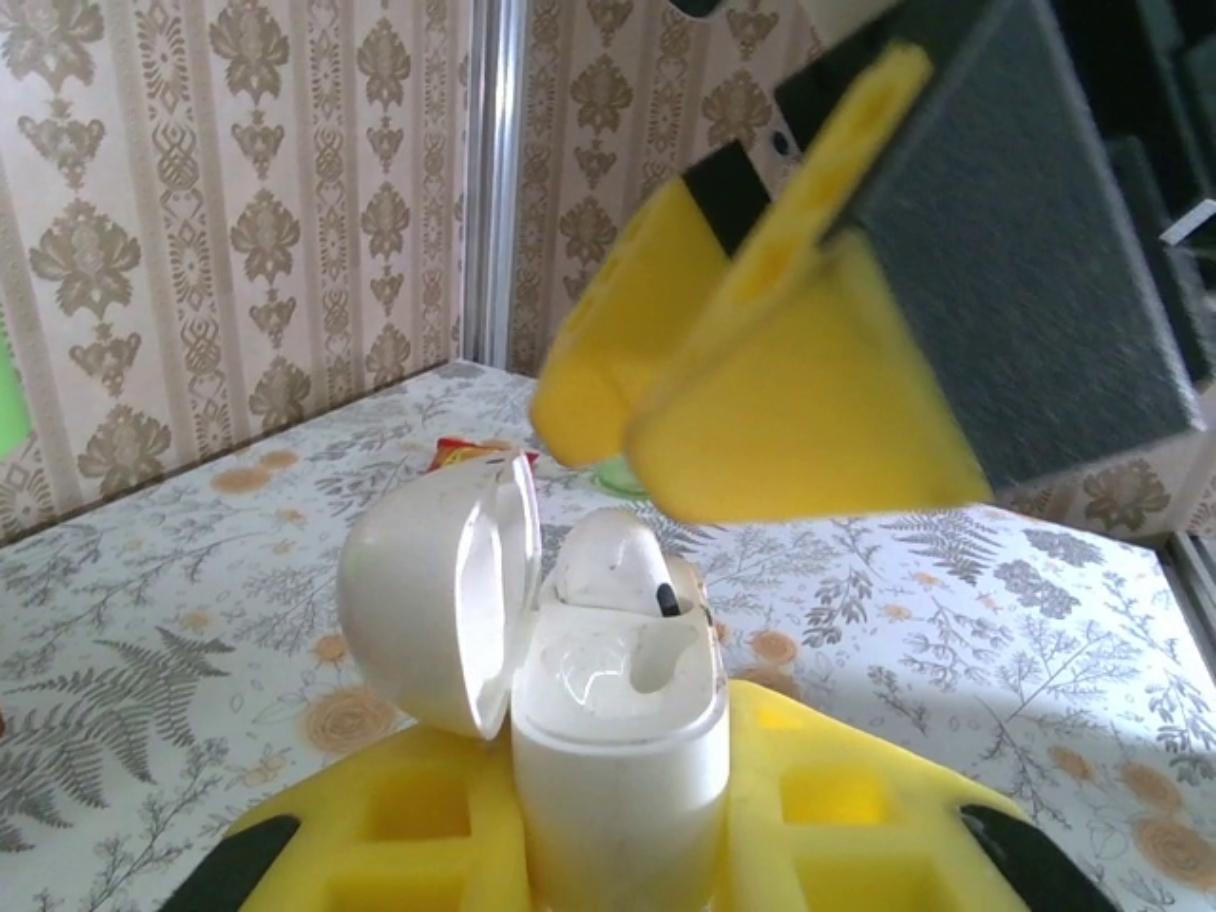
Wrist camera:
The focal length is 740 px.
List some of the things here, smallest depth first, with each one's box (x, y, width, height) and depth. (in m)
1. white earbud: [555, 507, 125, 111], 0.086 m
2. bright green object: [0, 331, 30, 127], 0.217 m
3. red snack packet: [426, 437, 112, 34], 0.603 m

